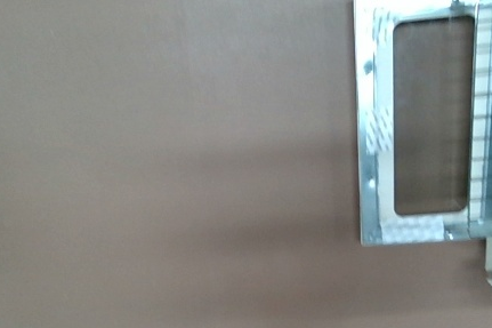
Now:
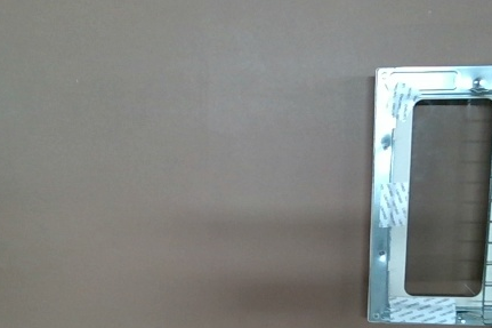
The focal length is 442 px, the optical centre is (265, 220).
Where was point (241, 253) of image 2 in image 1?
[236, 190]
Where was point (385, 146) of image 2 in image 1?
[367, 72]
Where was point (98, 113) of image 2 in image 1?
[78, 64]
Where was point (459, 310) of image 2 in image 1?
[447, 226]
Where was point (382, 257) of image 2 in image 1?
[372, 183]
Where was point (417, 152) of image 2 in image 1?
[400, 75]
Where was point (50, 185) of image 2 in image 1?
[42, 142]
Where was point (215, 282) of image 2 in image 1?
[213, 221]
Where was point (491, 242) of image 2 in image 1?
[475, 160]
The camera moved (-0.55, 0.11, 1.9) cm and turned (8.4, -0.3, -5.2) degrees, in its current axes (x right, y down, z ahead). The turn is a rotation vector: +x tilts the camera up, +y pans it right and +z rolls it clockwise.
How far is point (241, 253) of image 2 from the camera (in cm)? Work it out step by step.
Match in image 1: (236, 190)
Lens distortion: small
With the camera's turn undone = (236, 190) rotated by (-8.4, 0.3, 5.2) degrees = (238, 252)
Parallax in x = 238 - 241 = -3 px, too small to triangulate
Depth by eye ≈ 55.4 cm
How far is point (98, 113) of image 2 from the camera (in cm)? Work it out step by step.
Match in image 1: (78, 64)
Lens distortion: small
With the camera's turn undone = (78, 64) rotated by (-8.4, 0.3, 5.2) degrees = (100, 119)
Parallax in y = 119 - 113 = 6 px, too small to triangulate
Depth by eye ≈ 53.5 cm
